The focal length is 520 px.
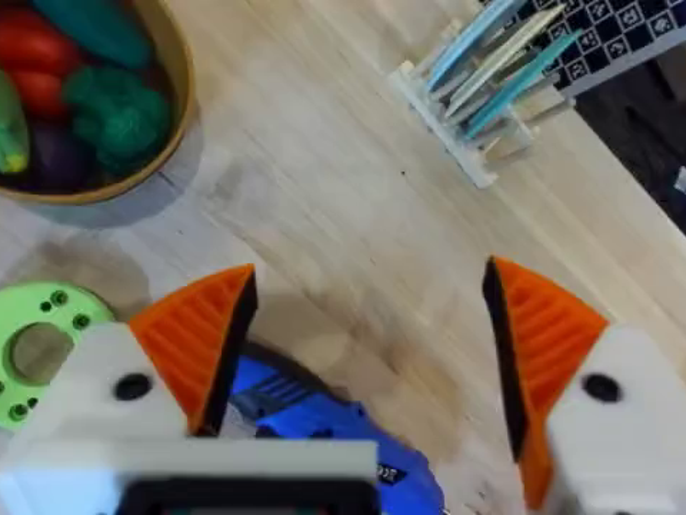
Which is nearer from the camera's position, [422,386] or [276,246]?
[276,246]

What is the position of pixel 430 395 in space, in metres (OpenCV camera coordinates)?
(0.072, 0.113, 0.430)

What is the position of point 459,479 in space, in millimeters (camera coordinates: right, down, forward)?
(96, 183, 432)

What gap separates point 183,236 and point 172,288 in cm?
3.7

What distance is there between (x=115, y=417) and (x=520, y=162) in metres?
0.45

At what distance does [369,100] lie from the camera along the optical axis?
0.43m

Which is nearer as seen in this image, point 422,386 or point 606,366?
point 606,366

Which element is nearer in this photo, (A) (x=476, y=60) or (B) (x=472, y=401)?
(A) (x=476, y=60)

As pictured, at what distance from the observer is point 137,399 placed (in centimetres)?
11.4

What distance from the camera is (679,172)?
5.954ft

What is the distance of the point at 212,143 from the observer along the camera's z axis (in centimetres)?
38.5

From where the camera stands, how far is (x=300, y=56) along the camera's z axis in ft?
1.36

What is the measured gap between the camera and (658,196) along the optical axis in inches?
69.44

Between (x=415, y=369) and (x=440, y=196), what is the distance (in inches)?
5.83

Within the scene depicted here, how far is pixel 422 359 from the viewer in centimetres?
43.0

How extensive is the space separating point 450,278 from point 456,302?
0.070 ft

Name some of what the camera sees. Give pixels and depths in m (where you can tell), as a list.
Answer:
- blue screwdriver (320, 431)
- disc (20, 359): 0.328 m
- bucket (49, 92): 0.296 m

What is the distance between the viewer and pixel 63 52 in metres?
0.29
